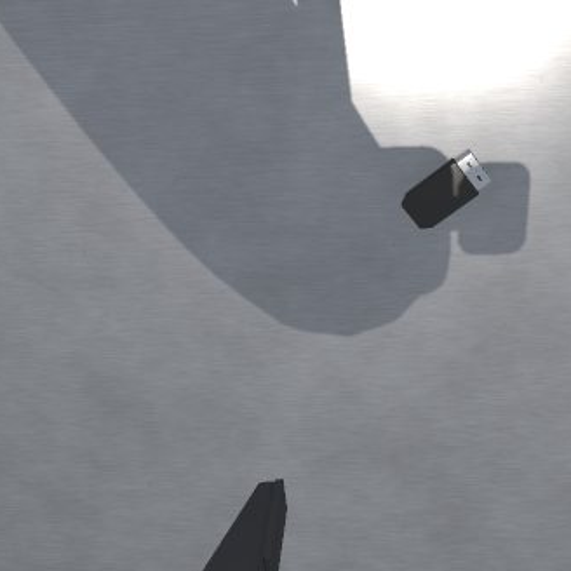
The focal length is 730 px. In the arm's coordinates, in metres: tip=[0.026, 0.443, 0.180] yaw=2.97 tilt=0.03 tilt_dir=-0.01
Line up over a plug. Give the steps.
Plug: pixel (444, 190)
Spot straight below the gripper: (414, 142)
Gap right in the picture ≈ 0.017 m
Gap up in the picture ≈ -0.027 m
Picture right, in the arm's axes = (cos(yaw), sin(yaw)) = (cos(2.97), sin(2.97)) = (-0.985, 0.171)
Picture up, in the arm's axes = (-sin(yaw), cos(yaw)) = (-0.171, -0.985)
Move = gap right · picture right + gap up · picture up = 0.017 · (-0.985, 0.171) + (-0.027) · (-0.171, -0.985) = (-0.012, 0.030) m
Goal = tip + move = (0.026, 0.443) + (-0.012, 0.030) = (0.014, 0.473) m
Distance to move = √((-0.012)² + 0.030²) = 0.032 m
Lined up to begin with (within 0.02 m)? 0.032 ≥ 0.02, so no
